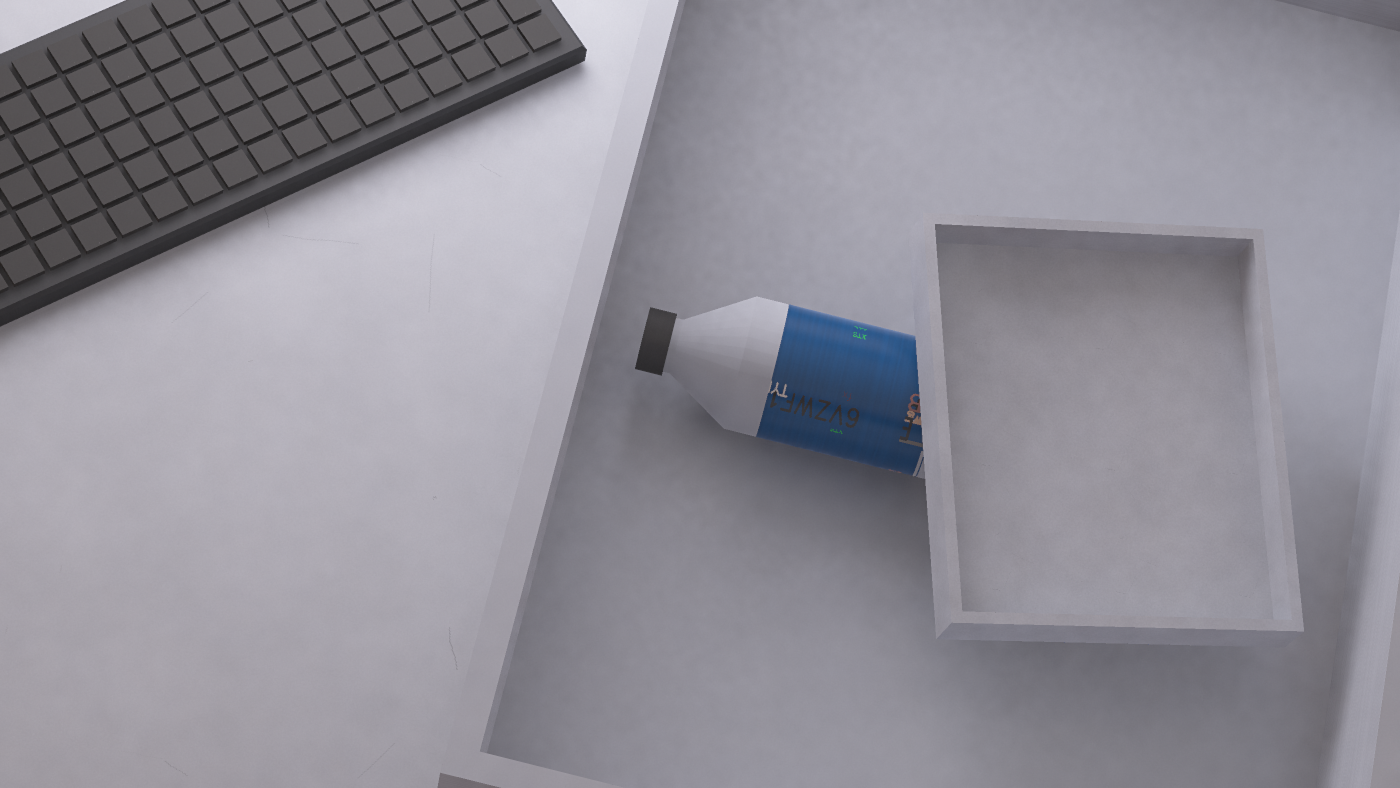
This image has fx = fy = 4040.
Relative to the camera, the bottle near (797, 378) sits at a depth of 1.86 meters.
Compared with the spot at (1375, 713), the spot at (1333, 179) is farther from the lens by 0.27 meters.
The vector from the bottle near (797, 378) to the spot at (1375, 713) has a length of 0.31 meters.
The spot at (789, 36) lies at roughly 2.03 meters from the camera.
